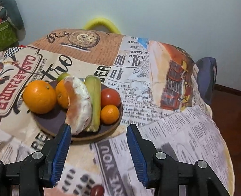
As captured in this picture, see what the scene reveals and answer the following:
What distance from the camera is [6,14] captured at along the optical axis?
96.3 centimetres

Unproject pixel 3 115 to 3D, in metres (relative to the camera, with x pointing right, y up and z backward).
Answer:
(-0.249, -0.043, -0.239)

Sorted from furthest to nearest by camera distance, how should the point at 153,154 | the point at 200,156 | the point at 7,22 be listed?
the point at 7,22, the point at 200,156, the point at 153,154

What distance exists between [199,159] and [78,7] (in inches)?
53.76

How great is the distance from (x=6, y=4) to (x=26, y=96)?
1.479m

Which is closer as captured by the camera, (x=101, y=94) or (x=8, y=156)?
(x=8, y=156)

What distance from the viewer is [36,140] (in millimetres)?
226

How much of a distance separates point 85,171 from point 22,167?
0.168 metres

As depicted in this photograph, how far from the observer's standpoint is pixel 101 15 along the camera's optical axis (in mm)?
1140

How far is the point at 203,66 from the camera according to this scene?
1.153 meters

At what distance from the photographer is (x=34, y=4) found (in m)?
1.038

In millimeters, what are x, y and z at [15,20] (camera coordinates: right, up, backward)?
(-1047, 804, -1048)

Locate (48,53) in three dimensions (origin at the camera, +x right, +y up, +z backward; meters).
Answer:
(-0.248, 0.156, -0.450)

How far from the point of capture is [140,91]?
372 millimetres

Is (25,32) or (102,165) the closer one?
(102,165)

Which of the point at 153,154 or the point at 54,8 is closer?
the point at 153,154

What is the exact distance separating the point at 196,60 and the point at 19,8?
1950 mm

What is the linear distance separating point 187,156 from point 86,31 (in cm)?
59.0

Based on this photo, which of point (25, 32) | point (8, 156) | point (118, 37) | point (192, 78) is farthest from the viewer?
point (25, 32)

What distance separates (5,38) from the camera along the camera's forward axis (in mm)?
1067

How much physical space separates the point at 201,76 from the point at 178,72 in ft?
2.941

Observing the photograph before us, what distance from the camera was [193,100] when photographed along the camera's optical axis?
380 millimetres

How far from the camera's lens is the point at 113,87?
1.278ft
